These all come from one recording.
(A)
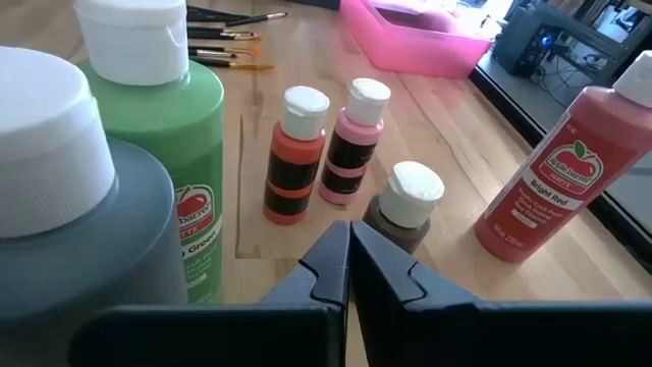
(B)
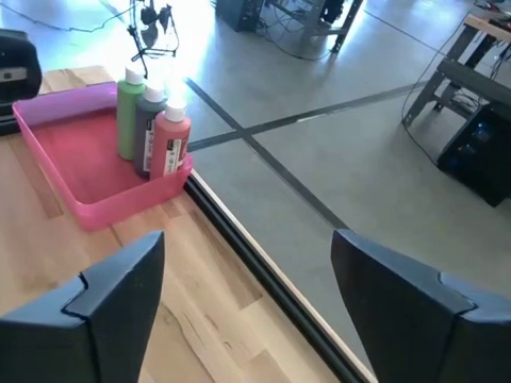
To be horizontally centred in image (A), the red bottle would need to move left.
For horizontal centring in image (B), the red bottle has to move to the right.
